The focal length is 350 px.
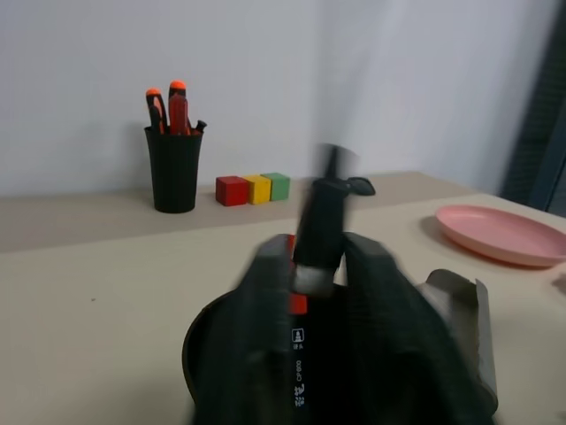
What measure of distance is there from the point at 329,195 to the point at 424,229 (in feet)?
1.70

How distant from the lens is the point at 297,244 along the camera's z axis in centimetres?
9.4

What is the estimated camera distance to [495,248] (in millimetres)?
453

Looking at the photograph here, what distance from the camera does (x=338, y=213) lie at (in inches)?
3.57

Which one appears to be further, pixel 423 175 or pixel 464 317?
pixel 423 175

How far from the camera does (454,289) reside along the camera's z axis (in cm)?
35.8

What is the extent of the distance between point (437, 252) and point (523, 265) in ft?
0.38

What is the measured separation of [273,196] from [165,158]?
20.0 cm

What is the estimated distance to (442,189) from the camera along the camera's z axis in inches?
31.33

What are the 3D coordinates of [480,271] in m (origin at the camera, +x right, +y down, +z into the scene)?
(0.254, 0.072, 0.440)

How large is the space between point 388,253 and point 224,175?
61.5cm

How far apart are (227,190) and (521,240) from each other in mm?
473

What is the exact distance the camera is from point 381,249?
8.4cm

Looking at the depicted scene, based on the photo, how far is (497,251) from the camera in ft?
1.49

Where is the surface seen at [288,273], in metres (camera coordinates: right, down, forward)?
(0.002, 0.013, 0.077)

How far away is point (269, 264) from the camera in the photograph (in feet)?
0.26

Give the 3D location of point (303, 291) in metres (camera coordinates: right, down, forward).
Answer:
(0.006, 0.022, 0.099)

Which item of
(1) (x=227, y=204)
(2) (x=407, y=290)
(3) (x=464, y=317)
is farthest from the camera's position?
(1) (x=227, y=204)

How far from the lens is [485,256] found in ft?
1.58

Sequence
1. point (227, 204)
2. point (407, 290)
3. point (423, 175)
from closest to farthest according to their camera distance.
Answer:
point (407, 290), point (227, 204), point (423, 175)

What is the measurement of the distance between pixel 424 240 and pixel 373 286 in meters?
0.48

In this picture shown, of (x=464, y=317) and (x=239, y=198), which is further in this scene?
(x=239, y=198)
